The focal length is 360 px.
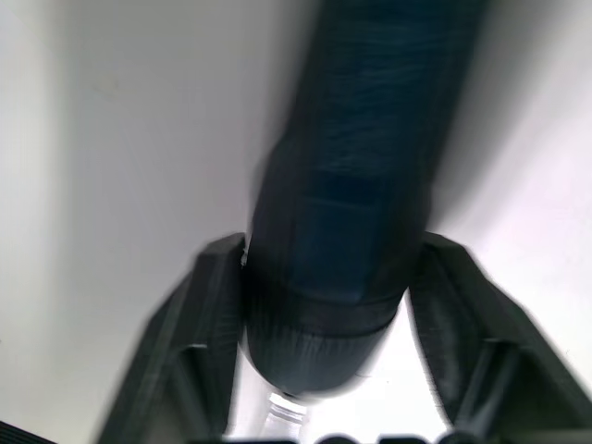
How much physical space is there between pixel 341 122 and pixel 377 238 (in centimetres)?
2.3

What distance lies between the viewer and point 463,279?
0.070 m

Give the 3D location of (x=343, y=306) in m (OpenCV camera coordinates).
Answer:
(0.010, 0.018, 0.075)

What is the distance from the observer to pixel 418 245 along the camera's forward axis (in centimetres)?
7.9

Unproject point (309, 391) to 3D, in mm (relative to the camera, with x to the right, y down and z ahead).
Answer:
(3, 43, 89)

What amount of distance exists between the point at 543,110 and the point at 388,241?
51mm

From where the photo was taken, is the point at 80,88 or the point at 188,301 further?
the point at 80,88

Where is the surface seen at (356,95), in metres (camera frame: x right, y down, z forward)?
(0.011, -0.022, 0.065)

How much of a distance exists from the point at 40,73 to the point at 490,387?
0.133 meters

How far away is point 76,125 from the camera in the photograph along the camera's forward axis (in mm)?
104

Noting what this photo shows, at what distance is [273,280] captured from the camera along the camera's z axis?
78 millimetres

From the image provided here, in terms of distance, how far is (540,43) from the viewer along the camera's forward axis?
8.0 cm

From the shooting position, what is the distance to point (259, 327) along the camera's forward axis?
8.4cm

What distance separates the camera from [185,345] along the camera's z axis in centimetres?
6.1

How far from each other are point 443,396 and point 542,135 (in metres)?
0.065

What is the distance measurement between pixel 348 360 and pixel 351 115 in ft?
0.181

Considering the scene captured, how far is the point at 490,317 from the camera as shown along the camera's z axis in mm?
64

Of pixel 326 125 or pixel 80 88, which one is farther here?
pixel 80 88

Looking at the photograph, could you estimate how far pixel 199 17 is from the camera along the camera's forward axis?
84mm
